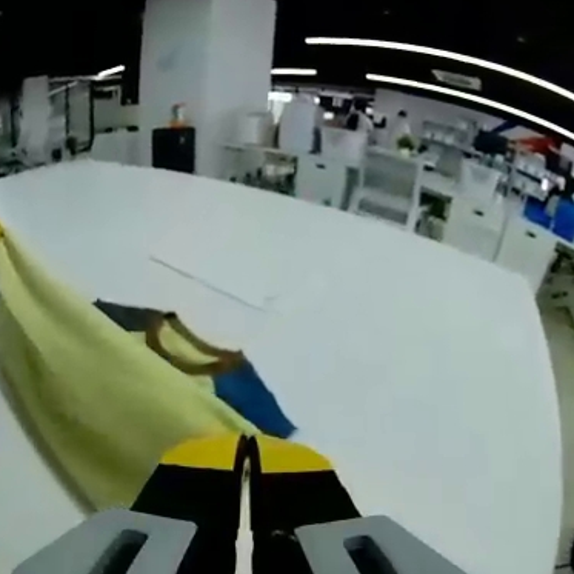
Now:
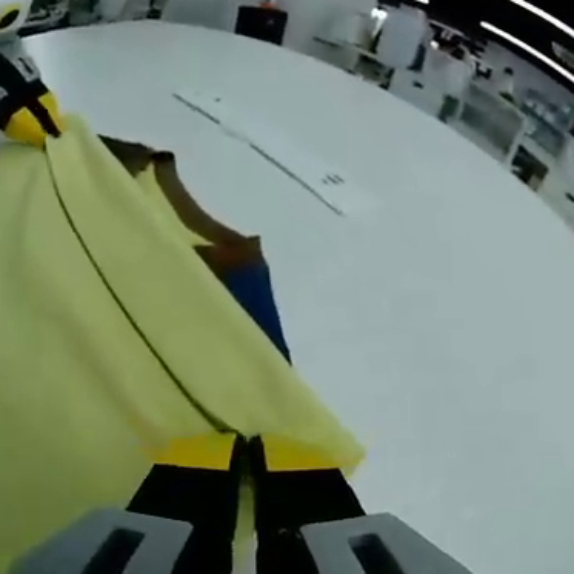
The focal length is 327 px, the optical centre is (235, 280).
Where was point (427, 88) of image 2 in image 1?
[329, 167]
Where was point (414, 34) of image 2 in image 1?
[309, 122]
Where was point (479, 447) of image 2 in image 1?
[383, 404]
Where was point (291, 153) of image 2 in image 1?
[241, 288]
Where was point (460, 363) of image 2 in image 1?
[361, 372]
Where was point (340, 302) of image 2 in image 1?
[289, 363]
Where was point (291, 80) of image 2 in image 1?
[222, 220]
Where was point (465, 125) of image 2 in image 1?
[368, 190]
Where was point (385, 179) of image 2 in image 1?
[301, 286]
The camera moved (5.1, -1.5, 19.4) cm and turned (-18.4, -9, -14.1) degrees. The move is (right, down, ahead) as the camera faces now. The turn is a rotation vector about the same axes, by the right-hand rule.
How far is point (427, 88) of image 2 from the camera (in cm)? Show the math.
In image 1: (329, 167)
Lens distortion: too large to triangulate
Estimated depth ≈ 150.1 cm
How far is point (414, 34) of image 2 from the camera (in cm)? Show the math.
In image 1: (309, 122)
Lens distortion: too large to triangulate
Estimated depth ≈ 142.2 cm
